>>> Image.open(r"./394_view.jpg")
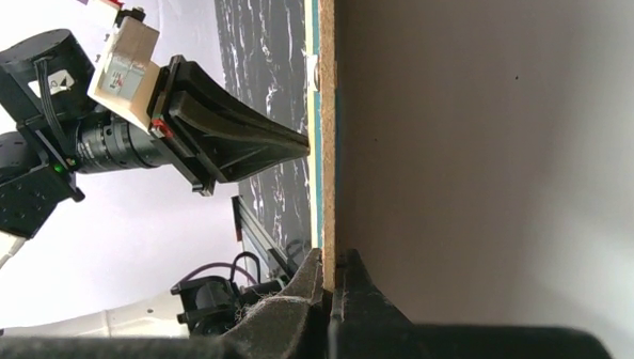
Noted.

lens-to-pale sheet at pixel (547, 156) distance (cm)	20.3
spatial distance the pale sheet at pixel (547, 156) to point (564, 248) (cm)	4.3
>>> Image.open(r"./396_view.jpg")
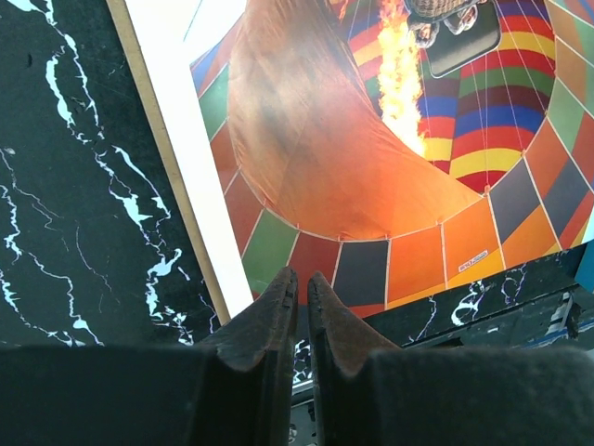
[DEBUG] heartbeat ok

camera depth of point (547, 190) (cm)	27.4
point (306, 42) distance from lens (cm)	17.8
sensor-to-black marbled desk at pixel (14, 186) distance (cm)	17.6
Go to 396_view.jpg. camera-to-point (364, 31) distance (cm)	18.3
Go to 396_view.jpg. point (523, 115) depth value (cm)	23.4
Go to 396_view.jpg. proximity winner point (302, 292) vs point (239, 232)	point (239, 232)
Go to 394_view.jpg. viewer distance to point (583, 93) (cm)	18.2
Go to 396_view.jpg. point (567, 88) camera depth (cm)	23.3
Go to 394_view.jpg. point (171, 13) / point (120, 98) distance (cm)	48.6
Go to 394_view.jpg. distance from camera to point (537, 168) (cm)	21.0
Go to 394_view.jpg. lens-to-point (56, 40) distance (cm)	37.3
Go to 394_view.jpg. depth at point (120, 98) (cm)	33.5
